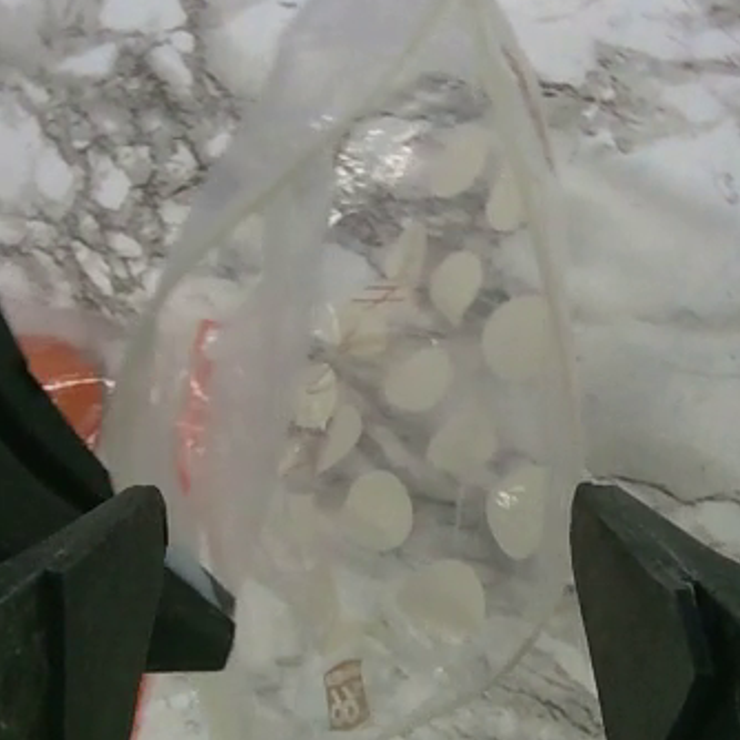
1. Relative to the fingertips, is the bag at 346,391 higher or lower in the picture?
higher
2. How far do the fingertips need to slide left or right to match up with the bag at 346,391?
left 0.017 m
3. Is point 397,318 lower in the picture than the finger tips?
no
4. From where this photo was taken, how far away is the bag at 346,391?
0.374 m
